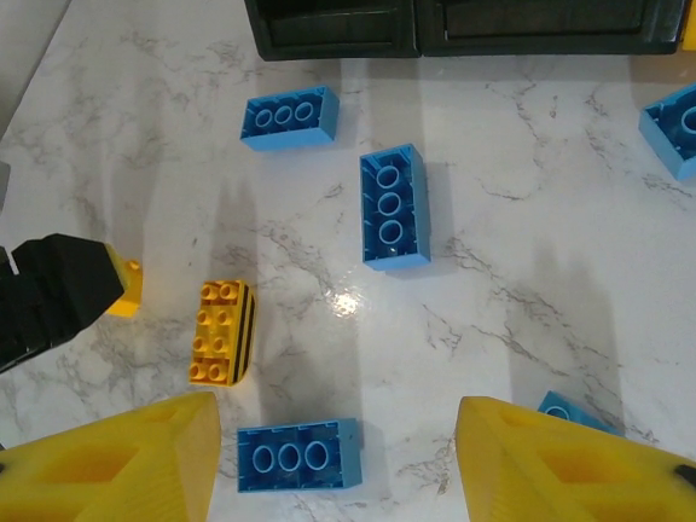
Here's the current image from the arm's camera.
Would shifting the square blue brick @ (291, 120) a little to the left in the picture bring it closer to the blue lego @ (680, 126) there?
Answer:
no
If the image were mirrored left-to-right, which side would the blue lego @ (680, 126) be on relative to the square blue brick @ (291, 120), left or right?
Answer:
left
